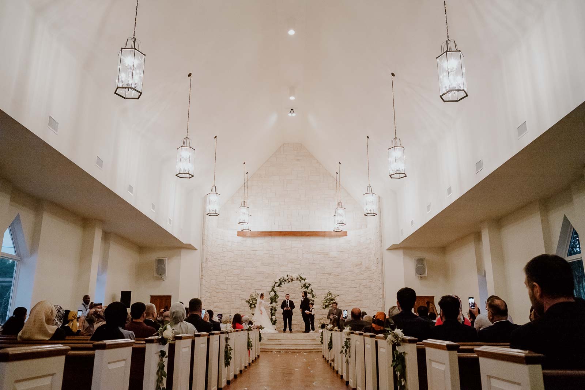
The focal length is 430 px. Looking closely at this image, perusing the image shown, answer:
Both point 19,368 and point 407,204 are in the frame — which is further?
point 407,204

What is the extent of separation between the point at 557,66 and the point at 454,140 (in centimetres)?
326

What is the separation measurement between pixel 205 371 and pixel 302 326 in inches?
411

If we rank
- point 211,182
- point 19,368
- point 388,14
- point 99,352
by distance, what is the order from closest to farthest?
point 19,368
point 99,352
point 388,14
point 211,182

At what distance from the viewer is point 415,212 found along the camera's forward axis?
36.7 ft

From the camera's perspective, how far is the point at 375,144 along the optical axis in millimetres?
11133

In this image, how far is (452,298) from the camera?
3668 mm

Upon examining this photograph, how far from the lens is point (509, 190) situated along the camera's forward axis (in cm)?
765

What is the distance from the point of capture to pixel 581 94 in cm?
444

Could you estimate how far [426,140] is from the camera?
30.5 ft

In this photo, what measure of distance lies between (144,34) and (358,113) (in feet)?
17.9

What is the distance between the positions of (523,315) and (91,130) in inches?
344

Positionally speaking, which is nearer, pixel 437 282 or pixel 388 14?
pixel 388 14

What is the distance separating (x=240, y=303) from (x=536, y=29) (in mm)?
12531

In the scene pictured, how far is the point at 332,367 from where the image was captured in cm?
848

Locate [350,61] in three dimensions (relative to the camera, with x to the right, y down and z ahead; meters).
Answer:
(1.18, -2.74, 8.91)

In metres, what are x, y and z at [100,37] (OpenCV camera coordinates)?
(-2.72, -2.23, 6.16)

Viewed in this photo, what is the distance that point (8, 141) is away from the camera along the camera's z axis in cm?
551

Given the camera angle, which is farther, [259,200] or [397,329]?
[259,200]

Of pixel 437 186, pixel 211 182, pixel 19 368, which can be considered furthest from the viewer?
pixel 211 182

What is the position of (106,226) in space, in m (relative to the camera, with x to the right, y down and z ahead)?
(-4.68, 0.79, 10.92)

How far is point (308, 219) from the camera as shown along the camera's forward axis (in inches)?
643

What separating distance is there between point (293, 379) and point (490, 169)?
4504mm
